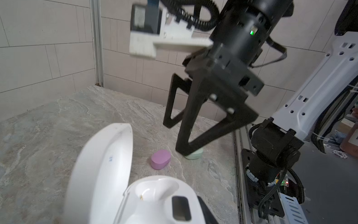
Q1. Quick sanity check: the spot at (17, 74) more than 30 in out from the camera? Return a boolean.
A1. False

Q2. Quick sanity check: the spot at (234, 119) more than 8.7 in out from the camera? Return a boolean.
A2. False

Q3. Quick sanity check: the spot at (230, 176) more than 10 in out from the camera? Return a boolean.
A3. True

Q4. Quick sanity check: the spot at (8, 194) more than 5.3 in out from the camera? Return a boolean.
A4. True

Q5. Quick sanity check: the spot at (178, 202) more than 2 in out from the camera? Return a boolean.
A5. True

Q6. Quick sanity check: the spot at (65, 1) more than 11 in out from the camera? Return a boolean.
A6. True

